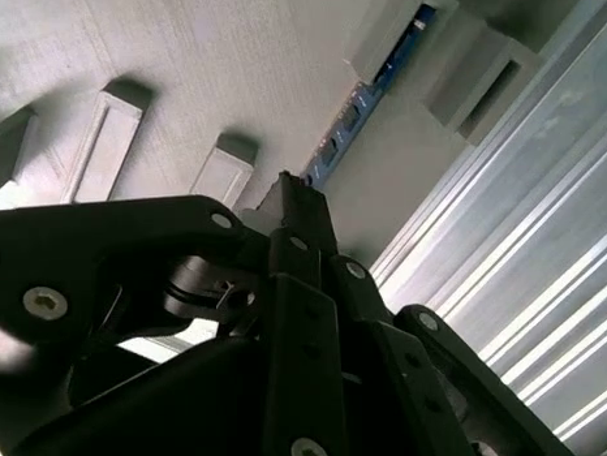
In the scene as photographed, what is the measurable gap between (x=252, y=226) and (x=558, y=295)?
7.51 inches

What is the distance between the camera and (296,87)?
200 mm

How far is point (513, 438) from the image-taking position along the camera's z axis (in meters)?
0.103

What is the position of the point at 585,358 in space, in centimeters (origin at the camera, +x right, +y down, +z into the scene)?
(14.9, 7.0, 28.4)

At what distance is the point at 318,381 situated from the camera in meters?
0.081

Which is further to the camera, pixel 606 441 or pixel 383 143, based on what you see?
pixel 606 441

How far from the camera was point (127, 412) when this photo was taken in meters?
0.066

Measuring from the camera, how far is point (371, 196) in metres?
0.225

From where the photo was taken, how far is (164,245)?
0.329 ft

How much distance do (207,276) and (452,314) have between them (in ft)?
0.603

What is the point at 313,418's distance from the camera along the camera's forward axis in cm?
7.3

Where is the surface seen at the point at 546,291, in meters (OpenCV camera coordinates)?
(0.118, 0.031, 0.261)

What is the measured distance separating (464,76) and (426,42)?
19mm

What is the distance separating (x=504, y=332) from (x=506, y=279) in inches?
1.35

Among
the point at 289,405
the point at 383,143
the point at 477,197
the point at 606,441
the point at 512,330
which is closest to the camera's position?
the point at 289,405

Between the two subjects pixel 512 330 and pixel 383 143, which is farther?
pixel 512 330

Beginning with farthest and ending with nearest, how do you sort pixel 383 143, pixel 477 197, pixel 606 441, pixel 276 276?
pixel 606 441 → pixel 477 197 → pixel 383 143 → pixel 276 276

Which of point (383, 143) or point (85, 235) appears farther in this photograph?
point (383, 143)

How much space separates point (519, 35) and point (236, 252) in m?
0.143

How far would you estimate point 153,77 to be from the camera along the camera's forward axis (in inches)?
7.64

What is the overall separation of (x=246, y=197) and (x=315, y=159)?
1.39 inches

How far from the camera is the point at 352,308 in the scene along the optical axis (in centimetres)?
11.6

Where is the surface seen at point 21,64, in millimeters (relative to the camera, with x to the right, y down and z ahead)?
(-107, -62, 188)
